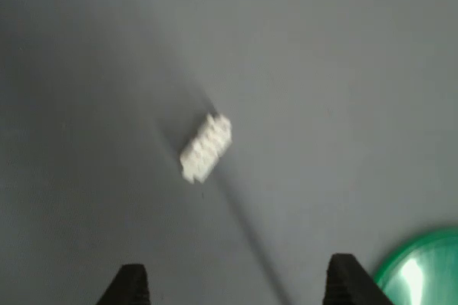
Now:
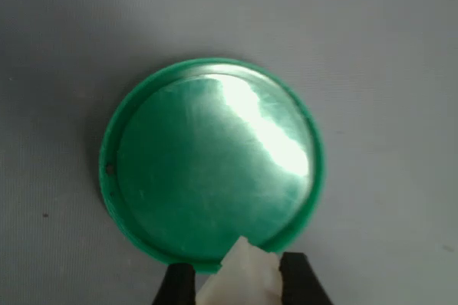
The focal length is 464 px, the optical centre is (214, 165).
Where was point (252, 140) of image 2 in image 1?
out of view
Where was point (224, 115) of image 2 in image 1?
out of view
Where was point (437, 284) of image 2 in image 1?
out of view
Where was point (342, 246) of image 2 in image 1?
out of view
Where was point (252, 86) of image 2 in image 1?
out of view
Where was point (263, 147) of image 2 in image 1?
out of view
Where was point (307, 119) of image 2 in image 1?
out of view
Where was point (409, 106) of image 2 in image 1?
out of view
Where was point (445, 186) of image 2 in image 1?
out of view
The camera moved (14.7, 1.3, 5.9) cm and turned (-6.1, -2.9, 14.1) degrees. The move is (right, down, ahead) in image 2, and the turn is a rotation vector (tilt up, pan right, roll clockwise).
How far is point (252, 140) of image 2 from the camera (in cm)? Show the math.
Same point in image 1: out of view, so can't triangulate
Estimated depth: about 18.4 cm
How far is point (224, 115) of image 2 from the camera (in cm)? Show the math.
Same point in image 1: out of view, so can't triangulate
Estimated depth: about 18.1 cm
